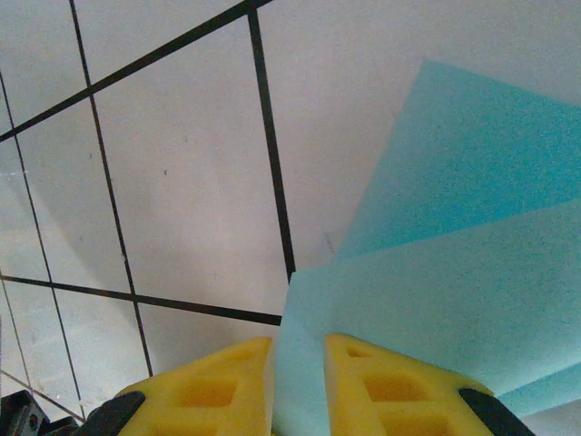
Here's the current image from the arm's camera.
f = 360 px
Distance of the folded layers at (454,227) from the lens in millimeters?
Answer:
83
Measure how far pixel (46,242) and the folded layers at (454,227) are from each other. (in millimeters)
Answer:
242
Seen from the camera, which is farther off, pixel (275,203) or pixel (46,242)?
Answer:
pixel (46,242)
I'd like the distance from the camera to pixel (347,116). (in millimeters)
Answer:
95
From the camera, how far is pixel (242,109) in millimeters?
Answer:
115
